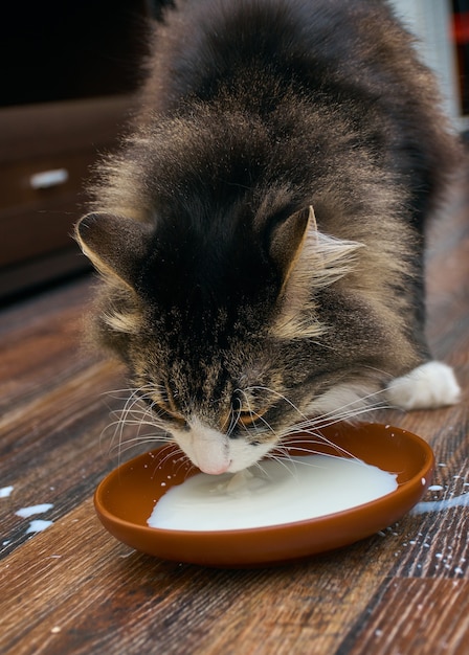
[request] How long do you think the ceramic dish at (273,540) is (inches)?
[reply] 6.7 inches
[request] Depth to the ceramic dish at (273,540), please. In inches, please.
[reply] 25.0 inches
